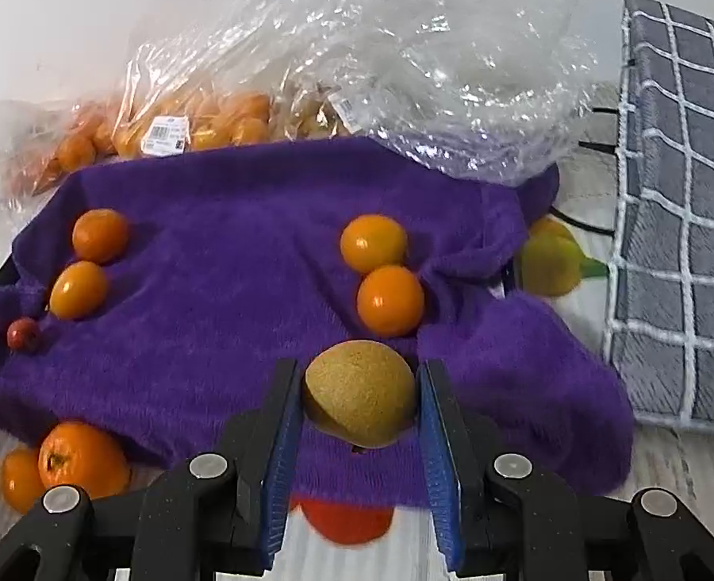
> distance from pixel x=453, y=167 to pixel x=71, y=346? Measure in centimetres. Just the number.
25.3
> What distance is pixel x=595, y=213 from the camera at? Measure in centimetres. Just the number.
27.4
> Estimate how far pixel x=477, y=401 lies from pixel x=595, y=213 in the physical scene. Measure in centimetres. Just the number.
17.2
> Depth reading at pixel x=665, y=146? Measure in centimetres. Just the number.
22.8
> How far off is pixel x=470, y=148 from pixel x=609, y=71? Measure in centimetres. Just the number.
27.3
> Who's closer to the camera, pixel x=609, y=71 or pixel x=470, y=148?
pixel x=470, y=148
> Let me know the depth of pixel x=453, y=167. Measure in centimetres. Just the number.
27.1
> Check: pixel x=477, y=401 nearer than 30 cm to camera? (yes/no)
Yes.
